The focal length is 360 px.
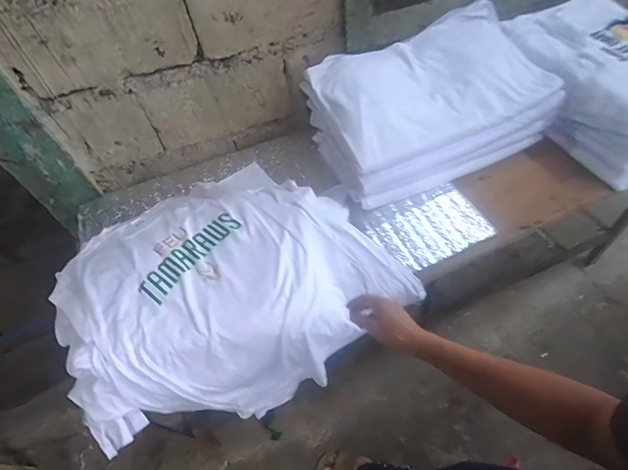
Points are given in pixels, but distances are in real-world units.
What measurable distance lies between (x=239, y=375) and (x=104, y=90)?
0.771 m

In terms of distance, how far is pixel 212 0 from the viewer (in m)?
0.865

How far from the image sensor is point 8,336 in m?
1.606

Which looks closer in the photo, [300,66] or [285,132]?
[300,66]

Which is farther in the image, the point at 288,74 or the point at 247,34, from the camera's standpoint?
the point at 288,74

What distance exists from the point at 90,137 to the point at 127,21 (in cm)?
32.1

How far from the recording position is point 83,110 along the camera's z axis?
3.103 feet

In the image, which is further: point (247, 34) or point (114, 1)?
point (247, 34)

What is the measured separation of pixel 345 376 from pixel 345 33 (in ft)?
3.565

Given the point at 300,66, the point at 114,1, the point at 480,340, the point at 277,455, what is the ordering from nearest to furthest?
1. the point at 114,1
2. the point at 300,66
3. the point at 277,455
4. the point at 480,340

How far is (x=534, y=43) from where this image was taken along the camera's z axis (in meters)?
0.984

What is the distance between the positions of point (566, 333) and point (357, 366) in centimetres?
74.6

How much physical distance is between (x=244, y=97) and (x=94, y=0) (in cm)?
38.1

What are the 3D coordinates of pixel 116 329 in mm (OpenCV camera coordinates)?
(-383, 185, 709)

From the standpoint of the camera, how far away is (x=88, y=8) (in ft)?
2.649

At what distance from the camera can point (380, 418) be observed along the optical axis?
122.0cm

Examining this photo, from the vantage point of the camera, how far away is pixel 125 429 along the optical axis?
0.690 meters

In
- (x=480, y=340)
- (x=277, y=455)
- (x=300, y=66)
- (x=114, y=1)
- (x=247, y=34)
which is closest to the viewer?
(x=114, y=1)

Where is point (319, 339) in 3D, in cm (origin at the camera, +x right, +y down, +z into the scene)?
(1.2, 22.1, 75.0)

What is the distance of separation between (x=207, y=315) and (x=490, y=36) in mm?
1026

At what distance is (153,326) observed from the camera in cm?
70.9

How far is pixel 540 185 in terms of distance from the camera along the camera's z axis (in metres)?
0.894

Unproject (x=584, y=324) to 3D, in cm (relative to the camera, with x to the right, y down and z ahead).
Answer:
(96.0, 32.0, 124.3)
